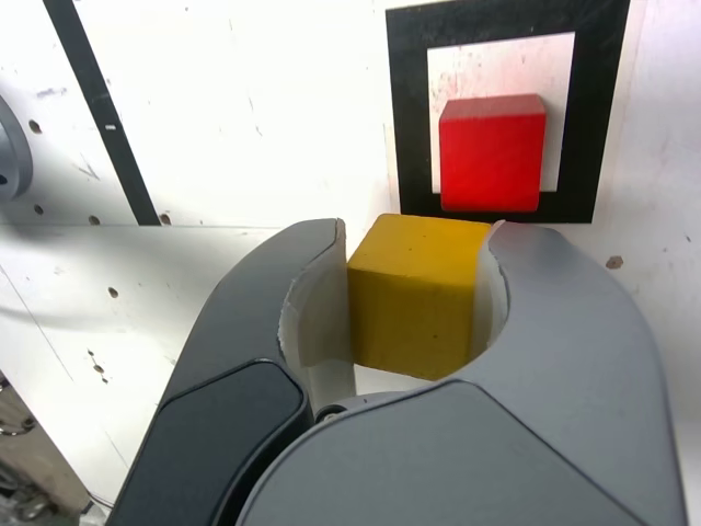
Checking the spot at x=253, y=44 against the spot at x=181, y=242, the one with less depth is the spot at x=253, y=44.
The distance between the lens and the spot at x=49, y=144 is twenty-nine centimetres.
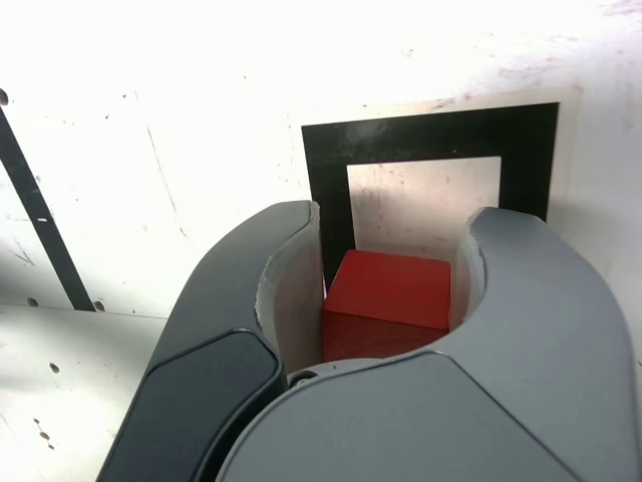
Checking the spot at x=594, y=41 against the spot at x=410, y=209, the one with less depth is the spot at x=594, y=41.
The distance between the lens and the spot at x=455, y=135 is fifteen centimetres.
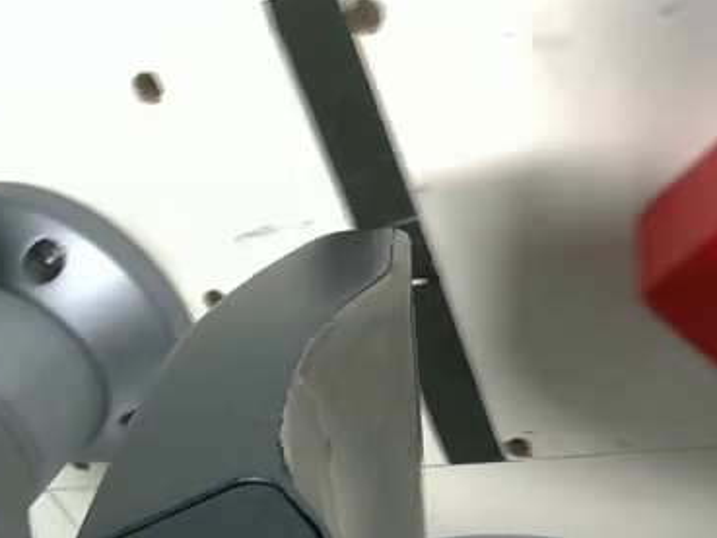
Checking the spot at x=247, y=109 against the spot at x=646, y=92, the one with less depth is the spot at x=646, y=92.
The distance between the lens and the spot at x=632, y=195 is eighteen centimetres.
